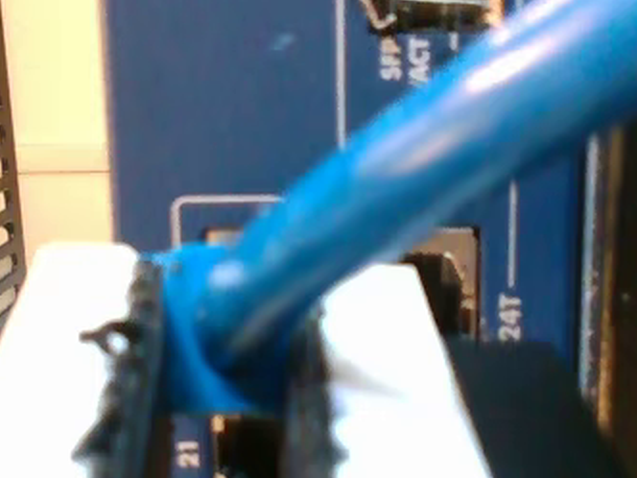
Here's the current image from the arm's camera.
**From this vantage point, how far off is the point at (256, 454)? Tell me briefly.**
The point at (256, 454) sits about 12.7 centimetres away.

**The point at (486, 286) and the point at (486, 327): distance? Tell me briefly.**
Just about 0.4 centimetres.

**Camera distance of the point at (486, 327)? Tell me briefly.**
Maybe 11.9 centimetres.

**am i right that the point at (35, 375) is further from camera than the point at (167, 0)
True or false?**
false

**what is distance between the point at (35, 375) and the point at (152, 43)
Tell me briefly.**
It's about 4.4 centimetres.

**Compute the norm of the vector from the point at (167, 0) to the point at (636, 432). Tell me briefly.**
Estimated: 6.0 centimetres.

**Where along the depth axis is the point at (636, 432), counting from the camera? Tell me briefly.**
The camera is 10.8 centimetres from the point at (636, 432).

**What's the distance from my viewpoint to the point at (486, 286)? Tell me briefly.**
Estimated at 11.9 centimetres.

